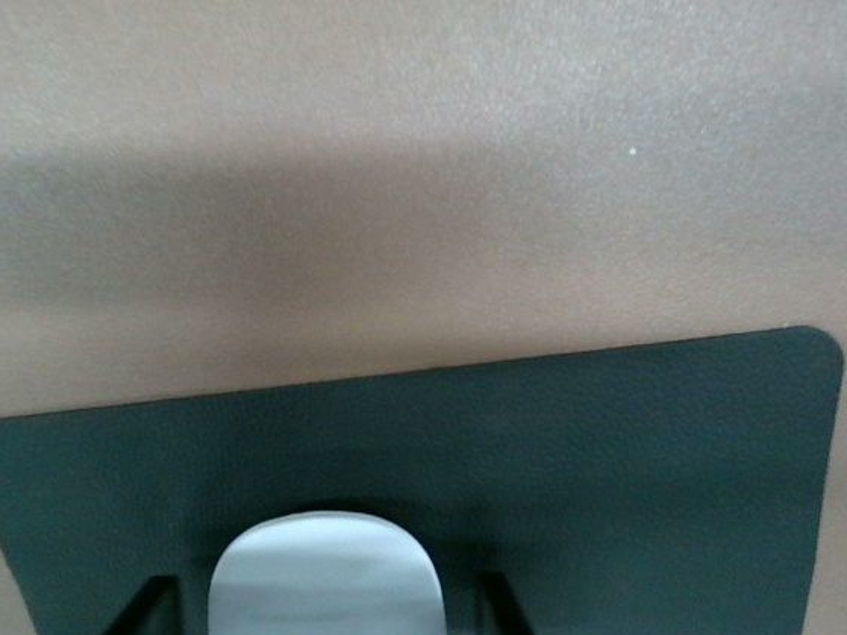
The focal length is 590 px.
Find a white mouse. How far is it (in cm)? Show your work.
Location: (328, 628)
Opposite edges: (208, 619), (446, 619)
Size in pixels = 446 - 208 = 238 px
Physical size ≈ 6.2 cm
Distance = focal length × physical size / size in pixels = 590 × 6.2 / 238 = 15.4 cm
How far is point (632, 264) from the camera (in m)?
0.128
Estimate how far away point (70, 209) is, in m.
0.128
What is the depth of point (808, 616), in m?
0.161
